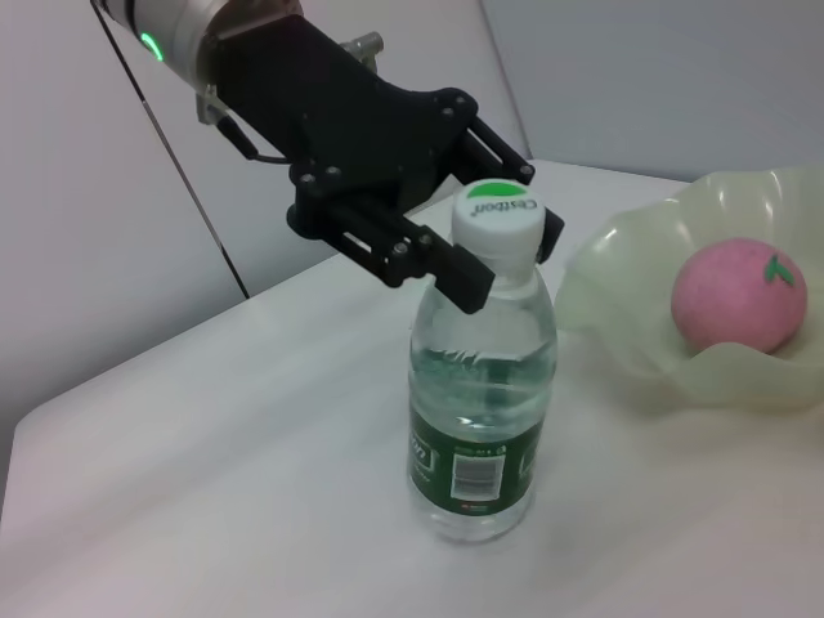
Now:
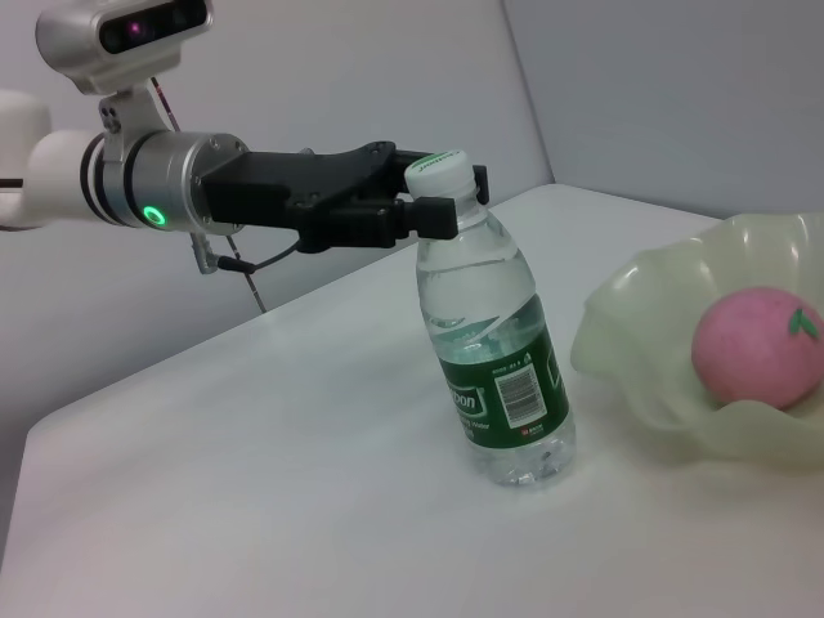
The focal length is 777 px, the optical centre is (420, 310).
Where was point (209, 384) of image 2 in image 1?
[196, 368]
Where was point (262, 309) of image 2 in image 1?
[246, 296]
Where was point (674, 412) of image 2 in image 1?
[655, 364]
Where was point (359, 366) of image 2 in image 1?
[346, 342]
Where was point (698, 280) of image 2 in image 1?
[675, 237]
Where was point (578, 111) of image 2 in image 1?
[553, 83]
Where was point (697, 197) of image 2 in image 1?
[672, 162]
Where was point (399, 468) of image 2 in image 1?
[389, 435]
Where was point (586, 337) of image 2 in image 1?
[567, 296]
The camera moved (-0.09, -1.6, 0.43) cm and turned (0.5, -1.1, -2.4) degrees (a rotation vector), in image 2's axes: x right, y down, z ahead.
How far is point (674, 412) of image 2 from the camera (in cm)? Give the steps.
Match in image 1: (655, 364)
Lens distortion: small
Without the rotation = (655, 364) rotated by (-0.5, 1.1, 2.4) degrees = (669, 381)
Disparity in y = 381 − 412 = -31 px
Pixels from centre = 381 − 310 = 71 px
Depth = (focal length × move down − pixels from centre × move ahead) / disparity = (777 × (-1.6) − 71 × 0.43) / (-31) = (-1243.2 − 30.53) / (-31) = -1273.73 / (-31) = 41.1 cm
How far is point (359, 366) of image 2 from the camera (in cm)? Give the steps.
Match in image 1: (346, 342)
Lens distortion: small
Without the rotation = (346, 342) rotated by (-0.5, 1.1, 2.4) degrees = (360, 346)
Disparity in y = 346 − 366 = -20 px
Pixels from centre = 346 − 310 = 36 px
Depth = (focal length × move down − pixels from centre × move ahead) / disparity = (777 × (-1.6) − 36 × 0.43) / (-20) = (-1243.2 − 15.48) / (-20) = -1258.68 / (-20) = 62.9 cm
